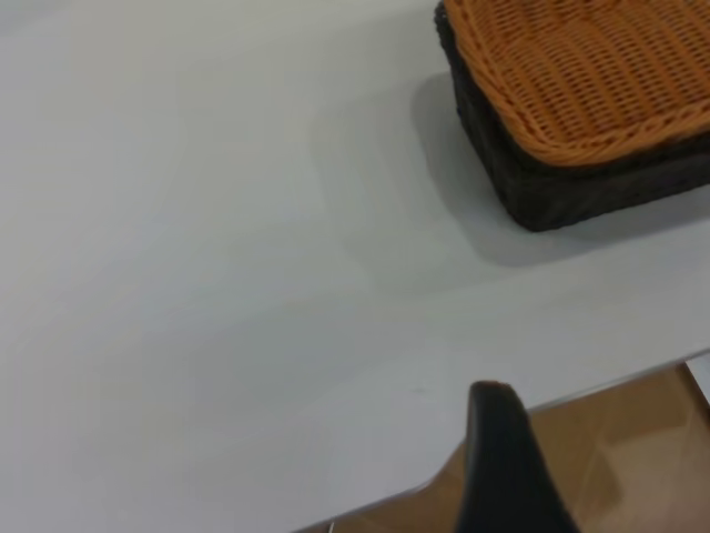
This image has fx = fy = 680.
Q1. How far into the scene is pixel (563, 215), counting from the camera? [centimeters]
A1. Maybe 50.2 cm.

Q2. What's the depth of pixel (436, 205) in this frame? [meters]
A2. Pixel (436, 205) sits about 0.550 m away.

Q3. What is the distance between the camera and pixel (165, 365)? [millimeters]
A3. The camera is 489 mm from pixel (165, 365).

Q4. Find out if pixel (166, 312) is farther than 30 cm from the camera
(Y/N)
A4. Y.

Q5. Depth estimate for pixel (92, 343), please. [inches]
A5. Roughly 19.6 in.

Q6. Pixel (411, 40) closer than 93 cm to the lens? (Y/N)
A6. Y.

